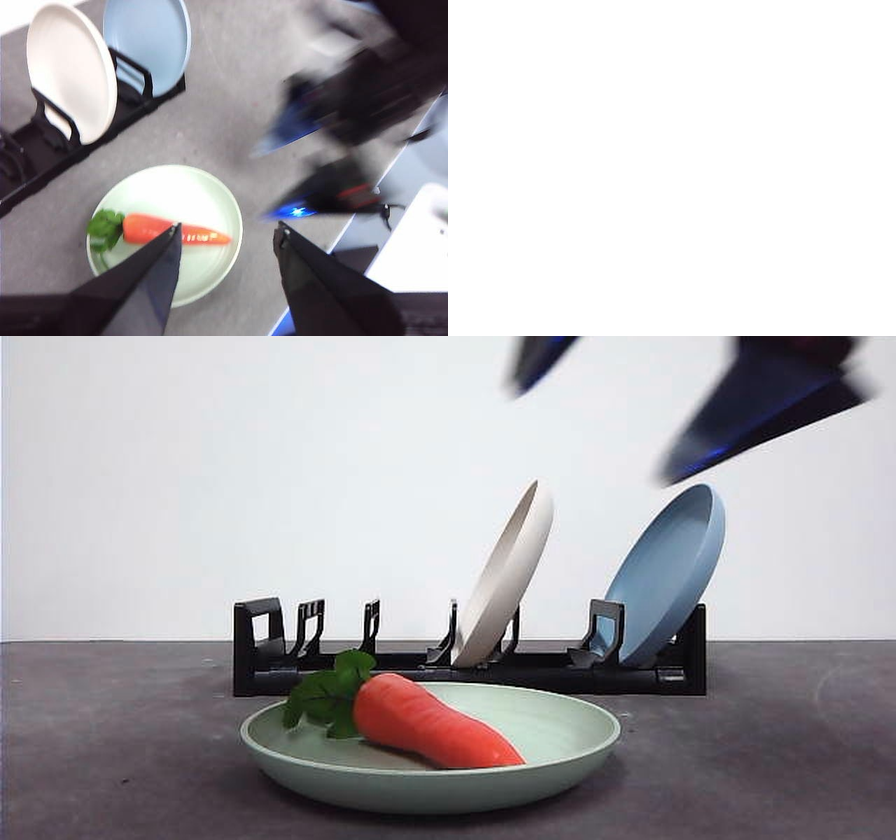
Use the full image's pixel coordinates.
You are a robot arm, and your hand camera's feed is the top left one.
the plate at pixel column 175, row 192 left or right of hand = Left.
